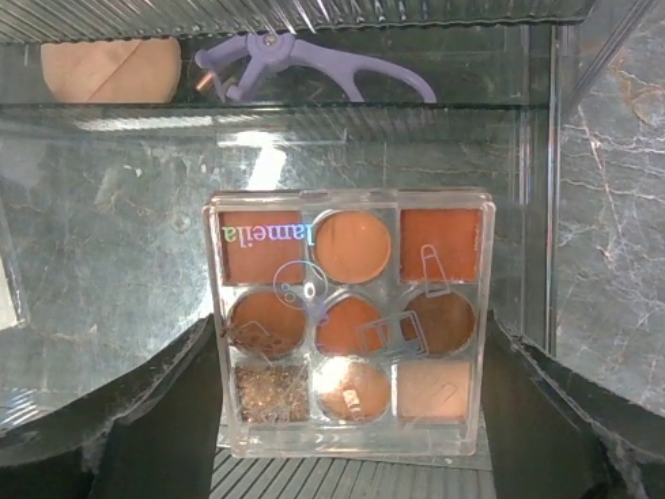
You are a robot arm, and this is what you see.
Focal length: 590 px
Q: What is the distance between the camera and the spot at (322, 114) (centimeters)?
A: Somewhere near 25.4 cm.
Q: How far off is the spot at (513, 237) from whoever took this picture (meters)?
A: I'd say 0.236 m.
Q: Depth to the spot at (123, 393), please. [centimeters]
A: It's about 9.5 cm away.
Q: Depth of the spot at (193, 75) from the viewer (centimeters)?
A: 24.4 cm or so.
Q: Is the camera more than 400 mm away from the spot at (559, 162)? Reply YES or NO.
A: NO.
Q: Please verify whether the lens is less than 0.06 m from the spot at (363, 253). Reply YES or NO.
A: NO.
